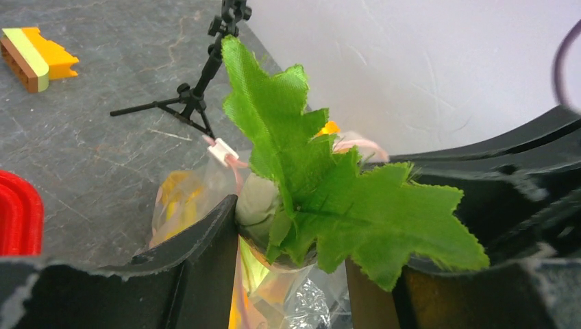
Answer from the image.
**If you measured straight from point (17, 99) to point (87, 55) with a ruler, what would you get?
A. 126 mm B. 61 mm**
A

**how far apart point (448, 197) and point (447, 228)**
8 mm.

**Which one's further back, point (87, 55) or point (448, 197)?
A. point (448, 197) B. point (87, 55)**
B

